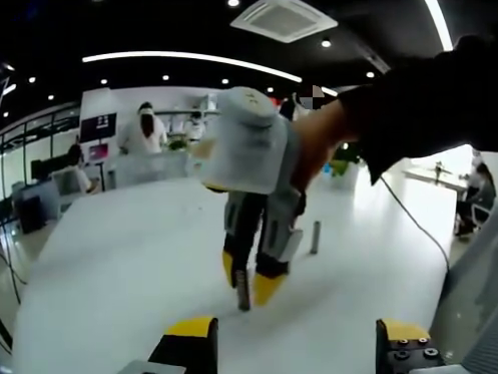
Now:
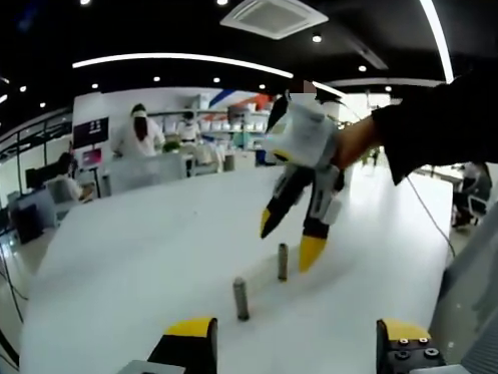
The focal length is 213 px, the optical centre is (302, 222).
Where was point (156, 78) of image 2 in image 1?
[165, 77]
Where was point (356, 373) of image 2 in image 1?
[353, 373]
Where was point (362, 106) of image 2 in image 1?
hidden
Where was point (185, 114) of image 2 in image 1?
[193, 114]
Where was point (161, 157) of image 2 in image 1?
[167, 155]
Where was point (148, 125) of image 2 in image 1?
[155, 123]
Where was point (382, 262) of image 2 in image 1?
[383, 266]
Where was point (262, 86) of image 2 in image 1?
[270, 89]
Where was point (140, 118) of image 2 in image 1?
[147, 116]
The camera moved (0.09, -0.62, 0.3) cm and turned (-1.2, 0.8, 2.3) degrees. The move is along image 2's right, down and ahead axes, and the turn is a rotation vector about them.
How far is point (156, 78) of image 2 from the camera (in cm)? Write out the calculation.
Match in image 1: (165, 77)
Lens distortion: too large to triangulate
Estimated depth ≈ 299.8 cm
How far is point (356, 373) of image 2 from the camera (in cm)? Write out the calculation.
Match in image 1: (353, 373)
Lens distortion: too large to triangulate
Estimated depth ≈ 16.7 cm
